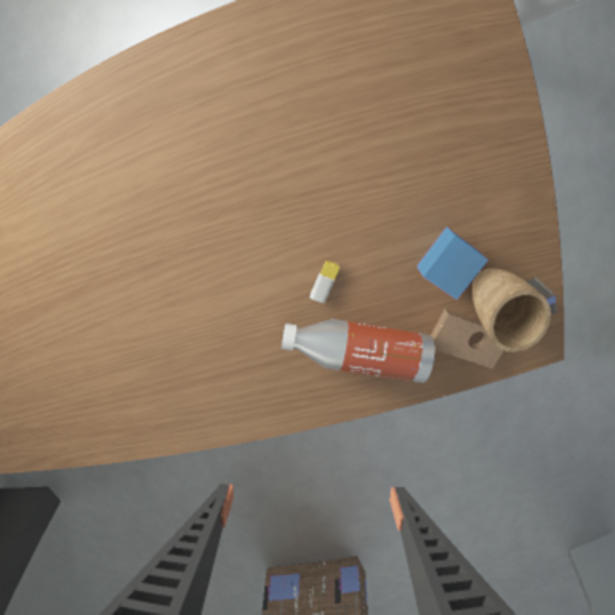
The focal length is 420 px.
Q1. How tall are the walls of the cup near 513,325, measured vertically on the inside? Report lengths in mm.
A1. 97 millimeters

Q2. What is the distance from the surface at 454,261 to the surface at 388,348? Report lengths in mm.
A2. 122 millimeters

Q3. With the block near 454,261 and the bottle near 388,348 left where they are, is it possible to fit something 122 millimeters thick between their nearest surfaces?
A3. no

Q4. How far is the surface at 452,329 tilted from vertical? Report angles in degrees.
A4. 89 degrees

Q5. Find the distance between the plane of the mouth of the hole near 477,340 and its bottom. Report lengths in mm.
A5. 13 millimeters

